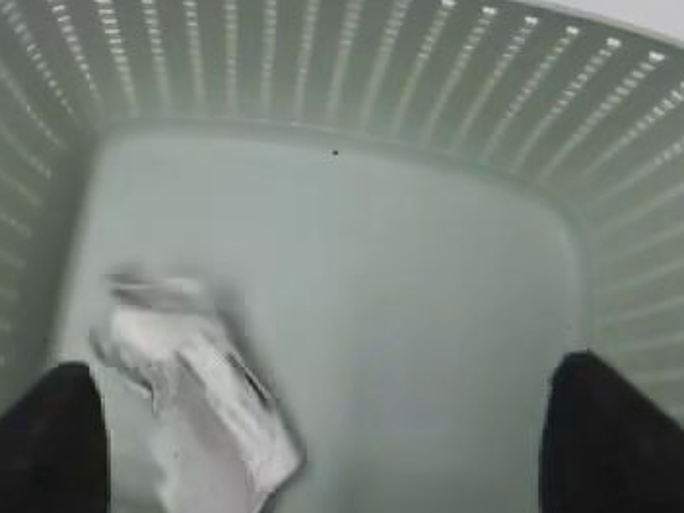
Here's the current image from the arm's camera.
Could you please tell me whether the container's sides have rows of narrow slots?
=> Yes, they do.
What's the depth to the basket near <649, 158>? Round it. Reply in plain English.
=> Seen from the camera, the basket near <649, 158> lies at a depth of 26 cm.
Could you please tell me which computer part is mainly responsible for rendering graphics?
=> The graphics card (GPU)
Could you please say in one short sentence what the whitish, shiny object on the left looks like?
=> It looks like a crumpled wrapper or plastic bag.
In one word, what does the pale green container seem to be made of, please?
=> Plastic
